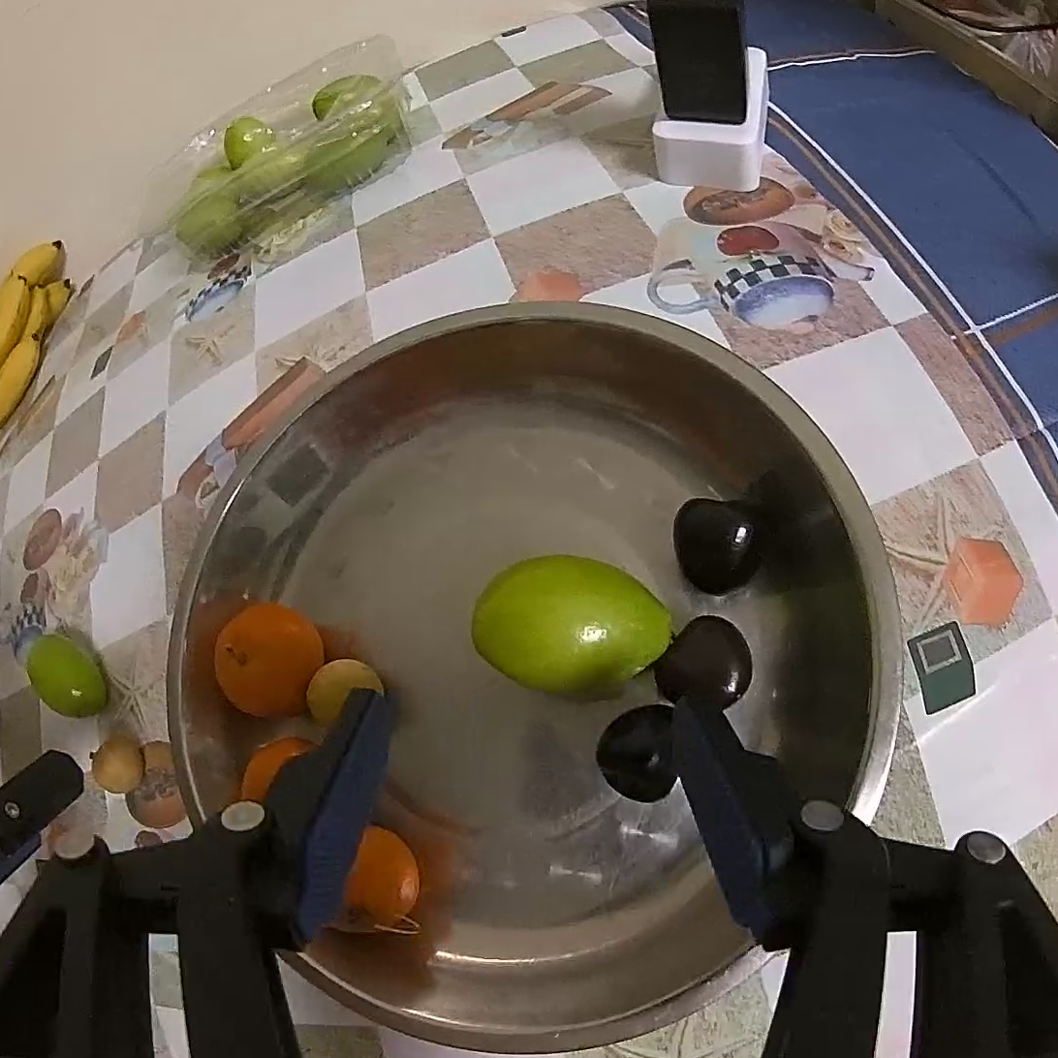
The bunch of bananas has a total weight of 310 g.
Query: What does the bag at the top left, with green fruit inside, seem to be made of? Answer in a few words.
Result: Clear plastic
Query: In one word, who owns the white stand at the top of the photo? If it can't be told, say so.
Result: Unknown
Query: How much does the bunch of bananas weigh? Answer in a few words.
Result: 310 g
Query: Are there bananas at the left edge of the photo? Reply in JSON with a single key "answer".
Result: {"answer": "yes"}
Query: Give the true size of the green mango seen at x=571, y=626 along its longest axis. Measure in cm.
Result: 5.6
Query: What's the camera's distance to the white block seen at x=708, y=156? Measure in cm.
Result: 21.5
